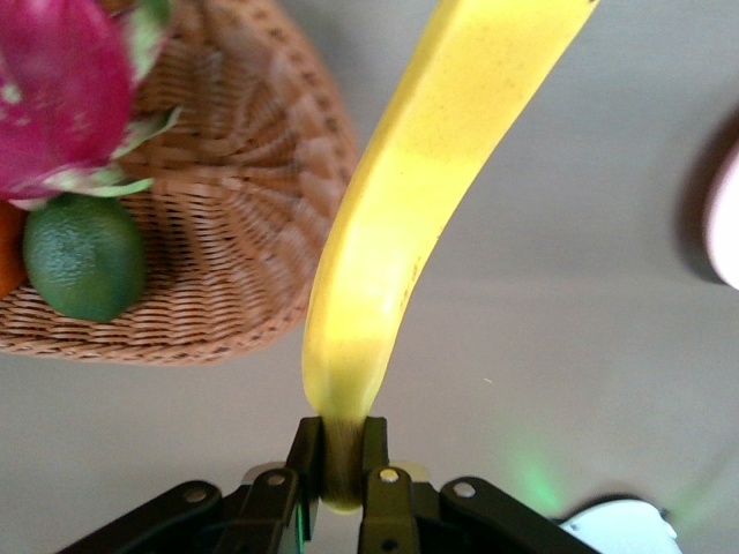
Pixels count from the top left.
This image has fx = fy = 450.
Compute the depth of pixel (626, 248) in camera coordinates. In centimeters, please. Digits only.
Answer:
37.2
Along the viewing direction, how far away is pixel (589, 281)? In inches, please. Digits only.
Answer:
15.2
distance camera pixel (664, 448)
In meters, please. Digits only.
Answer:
0.522
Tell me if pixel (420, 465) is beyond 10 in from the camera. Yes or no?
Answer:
Yes
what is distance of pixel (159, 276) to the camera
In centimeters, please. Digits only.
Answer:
31.3
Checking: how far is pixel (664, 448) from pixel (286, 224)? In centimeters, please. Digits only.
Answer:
51.6
